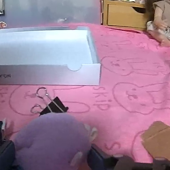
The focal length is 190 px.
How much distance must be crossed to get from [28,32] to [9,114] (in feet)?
0.966

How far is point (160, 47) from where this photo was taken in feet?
1.536

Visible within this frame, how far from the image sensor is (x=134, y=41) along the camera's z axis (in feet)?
1.598

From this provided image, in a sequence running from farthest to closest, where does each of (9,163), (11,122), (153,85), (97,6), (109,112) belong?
1. (97,6)
2. (153,85)
3. (109,112)
4. (11,122)
5. (9,163)

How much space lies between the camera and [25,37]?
0.452m

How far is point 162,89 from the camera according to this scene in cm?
28.9

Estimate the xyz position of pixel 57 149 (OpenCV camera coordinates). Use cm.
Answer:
(-1.7, 4.2, 11.9)

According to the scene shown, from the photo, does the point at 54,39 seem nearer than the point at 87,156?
No

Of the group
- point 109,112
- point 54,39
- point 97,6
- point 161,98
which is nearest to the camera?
point 109,112

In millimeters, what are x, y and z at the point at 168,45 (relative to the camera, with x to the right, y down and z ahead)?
(231, -108, 479)

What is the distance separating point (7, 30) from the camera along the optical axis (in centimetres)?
44.7

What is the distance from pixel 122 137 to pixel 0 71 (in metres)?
0.194

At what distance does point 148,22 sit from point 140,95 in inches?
14.11

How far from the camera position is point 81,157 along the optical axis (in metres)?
0.122

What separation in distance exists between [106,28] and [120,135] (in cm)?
43.3

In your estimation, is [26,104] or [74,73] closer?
[26,104]

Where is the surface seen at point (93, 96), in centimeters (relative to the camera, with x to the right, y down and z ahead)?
(1.2, 1.6, 25.9)

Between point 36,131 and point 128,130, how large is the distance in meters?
0.117

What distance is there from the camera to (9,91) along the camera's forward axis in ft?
0.853

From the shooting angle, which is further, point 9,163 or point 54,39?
point 54,39

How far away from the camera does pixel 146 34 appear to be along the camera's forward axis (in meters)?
0.557

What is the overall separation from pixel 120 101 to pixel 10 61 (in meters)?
0.218

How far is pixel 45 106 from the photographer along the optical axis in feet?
0.770
